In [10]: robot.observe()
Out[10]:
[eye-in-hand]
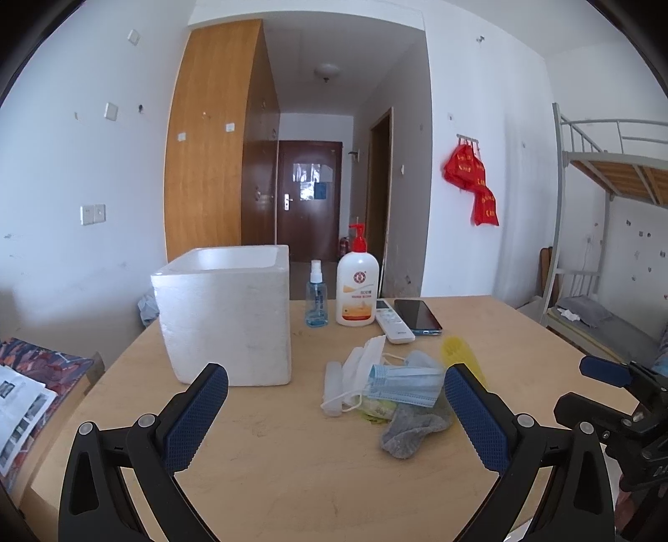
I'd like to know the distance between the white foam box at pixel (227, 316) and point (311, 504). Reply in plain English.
Estimated: 22 cm.
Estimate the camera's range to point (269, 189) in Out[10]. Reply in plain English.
Close to 314 cm.
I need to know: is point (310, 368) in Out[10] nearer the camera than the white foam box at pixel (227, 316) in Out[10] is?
No.
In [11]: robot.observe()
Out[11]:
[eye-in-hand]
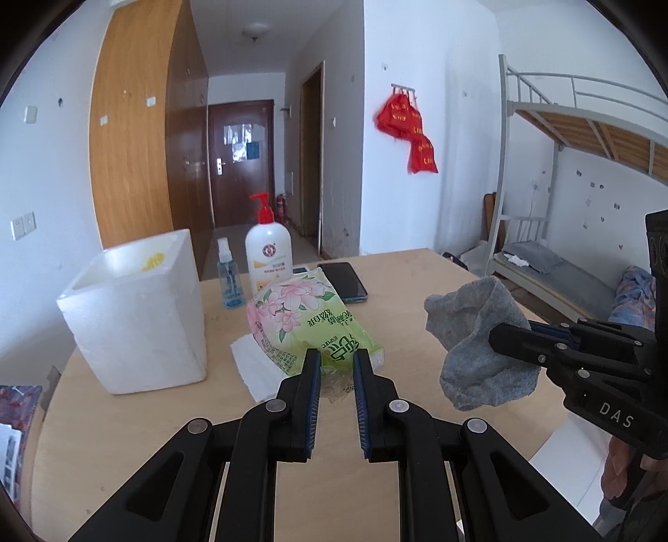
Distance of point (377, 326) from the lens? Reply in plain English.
About 41 cm from the camera.
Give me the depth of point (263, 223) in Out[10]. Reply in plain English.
Somewhere near 274 cm.
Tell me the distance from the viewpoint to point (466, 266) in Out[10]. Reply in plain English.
It's about 181 cm away.
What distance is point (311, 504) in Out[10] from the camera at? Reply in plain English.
Roughly 17 cm from the viewpoint.
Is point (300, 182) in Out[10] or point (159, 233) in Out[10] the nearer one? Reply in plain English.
That would be point (159, 233) in Out[10].
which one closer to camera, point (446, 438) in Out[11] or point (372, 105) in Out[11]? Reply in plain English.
Pretty sure it's point (446, 438) in Out[11].
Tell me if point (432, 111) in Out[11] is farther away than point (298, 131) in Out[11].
No.
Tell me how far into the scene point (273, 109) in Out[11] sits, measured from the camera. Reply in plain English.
Approximately 319 cm.
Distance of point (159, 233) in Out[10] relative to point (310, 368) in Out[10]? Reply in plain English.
The distance is about 165 cm.
